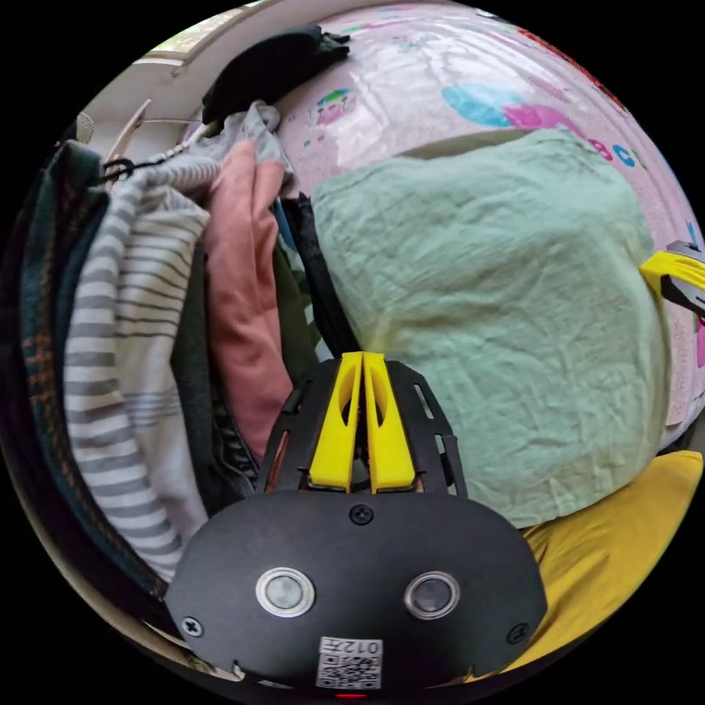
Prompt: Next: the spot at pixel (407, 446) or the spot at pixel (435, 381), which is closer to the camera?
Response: spot at pixel (407, 446)

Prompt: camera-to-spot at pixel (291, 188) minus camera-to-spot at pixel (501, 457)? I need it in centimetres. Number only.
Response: 13.2

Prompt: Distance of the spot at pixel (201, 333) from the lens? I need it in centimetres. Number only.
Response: 8.8

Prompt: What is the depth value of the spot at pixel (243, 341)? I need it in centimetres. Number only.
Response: 10.8

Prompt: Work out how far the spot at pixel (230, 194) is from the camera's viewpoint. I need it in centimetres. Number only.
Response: 9.2

